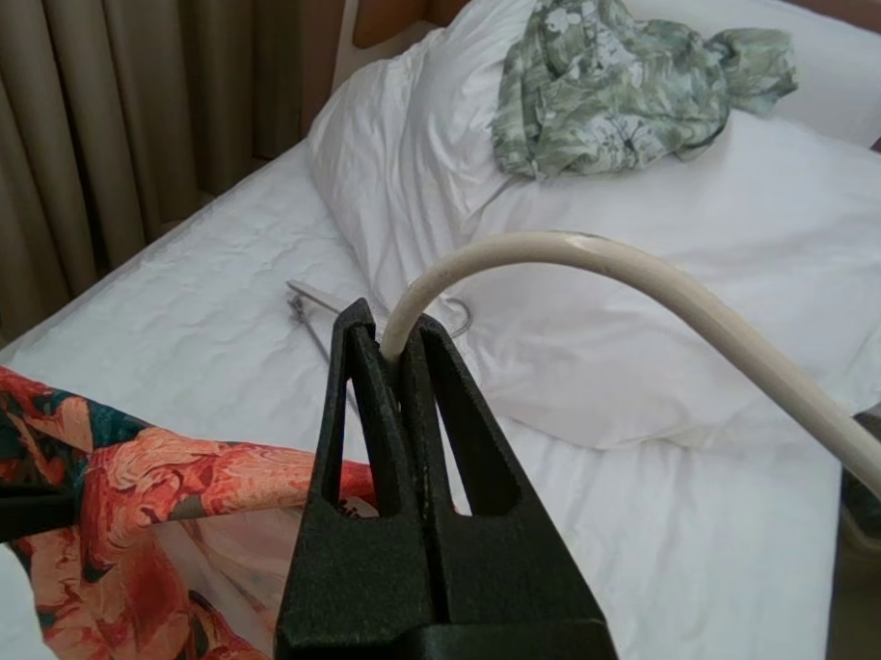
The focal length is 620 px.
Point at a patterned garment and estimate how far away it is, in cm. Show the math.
Pixel: (621, 87)
Endpoints: (499, 89), (795, 89)
Size in the image = 795 - 499 = 296 px
Physical size ≈ 42.6 cm
Depth = focal length * physical size / size in the image = 620 * 42.6 / 296 = 89.2 cm
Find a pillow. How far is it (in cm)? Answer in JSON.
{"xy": [831, 84], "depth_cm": 109.2}
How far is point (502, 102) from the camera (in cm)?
88.4
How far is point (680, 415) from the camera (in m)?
0.901
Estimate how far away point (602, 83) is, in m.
0.844
